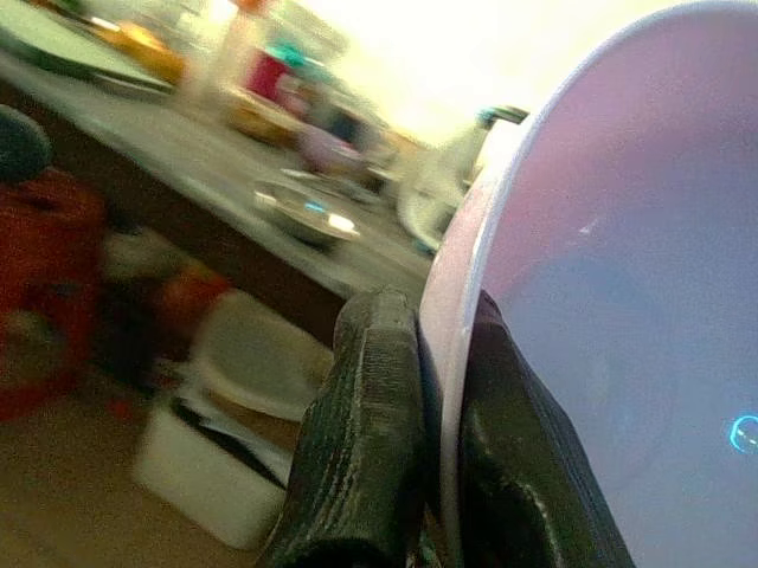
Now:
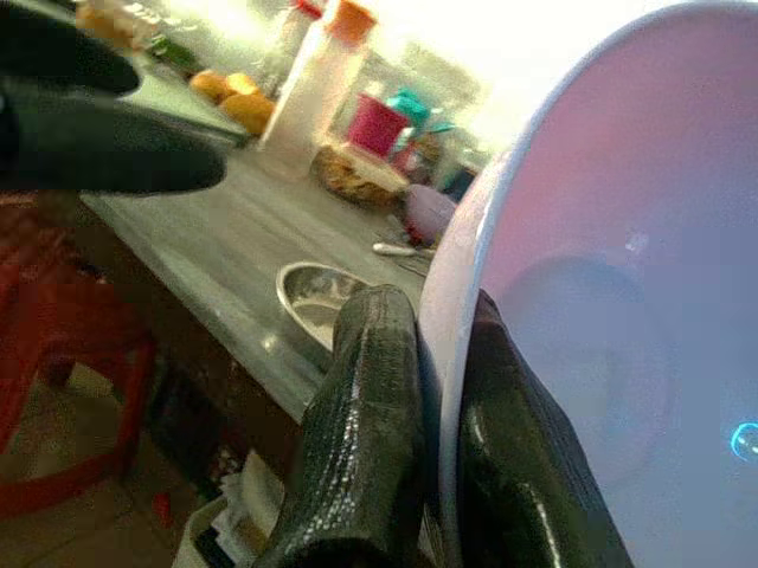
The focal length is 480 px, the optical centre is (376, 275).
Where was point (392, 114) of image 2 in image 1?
[281, 64]
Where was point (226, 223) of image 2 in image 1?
[192, 156]
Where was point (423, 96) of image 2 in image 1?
[302, 46]
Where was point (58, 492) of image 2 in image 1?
[30, 402]
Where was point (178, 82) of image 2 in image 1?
[86, 35]
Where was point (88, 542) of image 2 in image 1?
[60, 442]
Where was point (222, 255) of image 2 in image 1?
[203, 176]
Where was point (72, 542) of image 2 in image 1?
[47, 443]
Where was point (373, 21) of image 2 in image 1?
out of view
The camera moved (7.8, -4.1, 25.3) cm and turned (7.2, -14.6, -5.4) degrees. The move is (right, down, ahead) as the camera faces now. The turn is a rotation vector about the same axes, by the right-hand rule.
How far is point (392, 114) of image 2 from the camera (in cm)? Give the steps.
Same point in image 1: (281, 64)
Lens distortion: small
Without the rotation = (281, 64) rotated by (-7.2, 14.6, 5.4) degrees = (422, 133)
Parallax in x = 422 − 392 = 30 px
Pixels from centre = 422 − 376 = 46 px
Depth = (focal length × move right − pixels from centre × move ahead) ÷ parallax = (480 × 7.8 − 46 × 25.3) ÷ 30 = (3744 − 1163.8) ÷ 30 = 2580.2 ÷ 30 = 86.0 cm
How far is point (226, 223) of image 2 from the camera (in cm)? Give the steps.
Same point in image 1: (192, 156)
Lens distortion: small
Without the rotation = (192, 156) rotated by (-7.2, 14.6, 5.4) degrees = (333, 214)
Parallax in x = 333 − 226 = 107 px
Pixels from centre = 333 − 376 = -43 px
Depth = (focal length × move right − pixels from centre × move ahead) ÷ parallax = (480 × 7.8 − (-43) × 25.3) ÷ 107 = (3744 − (-1087.9)) ÷ 107 = 4831.9 ÷ 107 = 45.2 cm
